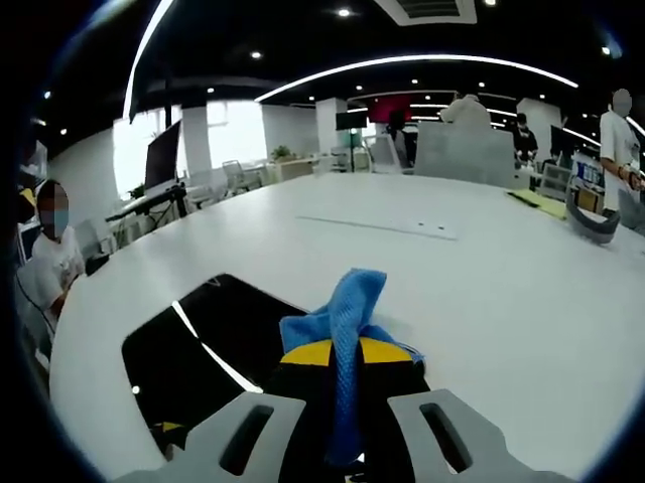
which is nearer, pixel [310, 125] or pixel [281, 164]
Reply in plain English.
Pixel [281, 164] is nearer the lens.

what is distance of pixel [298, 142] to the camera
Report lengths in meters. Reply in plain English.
Somewhere near 5.74 m.

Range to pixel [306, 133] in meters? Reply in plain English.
Pixel [306, 133] sits about 5.89 m away.

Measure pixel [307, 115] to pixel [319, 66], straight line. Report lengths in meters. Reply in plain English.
About 2.69 m.

